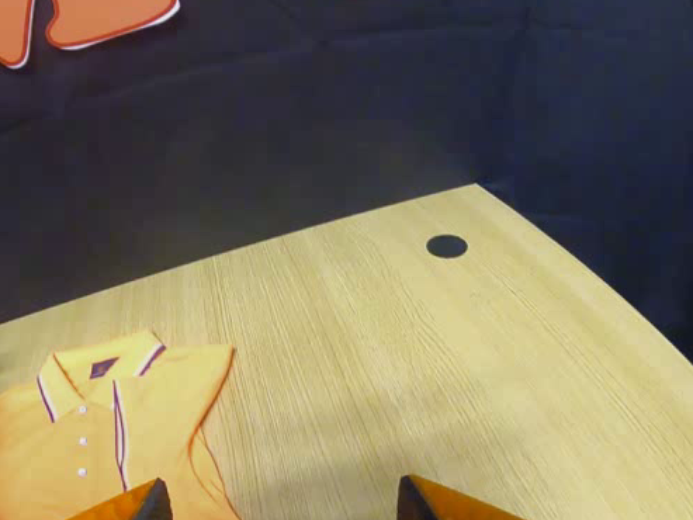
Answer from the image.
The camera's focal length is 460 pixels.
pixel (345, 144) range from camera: 57.7cm
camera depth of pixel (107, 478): 32.9cm
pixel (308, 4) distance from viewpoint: 42.8cm
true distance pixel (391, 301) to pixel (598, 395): 25.5cm
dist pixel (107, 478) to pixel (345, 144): 52.0cm
